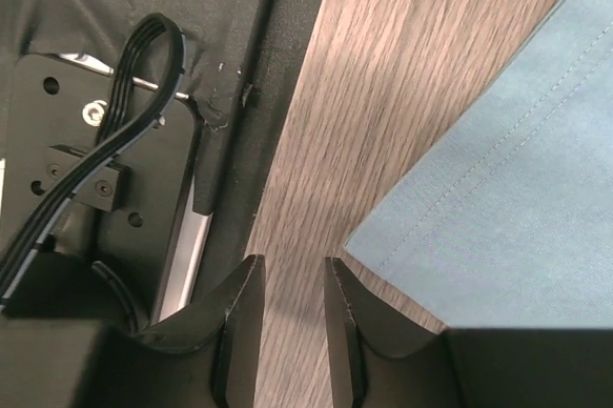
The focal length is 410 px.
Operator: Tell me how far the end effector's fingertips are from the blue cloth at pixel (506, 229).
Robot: 8.6 cm
